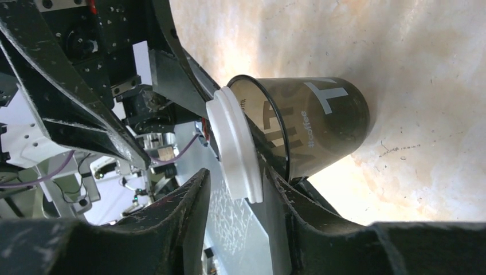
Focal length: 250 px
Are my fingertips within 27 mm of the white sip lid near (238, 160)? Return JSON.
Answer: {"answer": true}
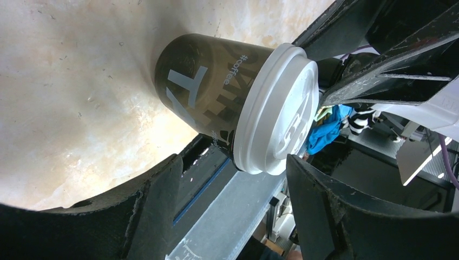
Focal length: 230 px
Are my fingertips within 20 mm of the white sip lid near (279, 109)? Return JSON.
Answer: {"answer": false}
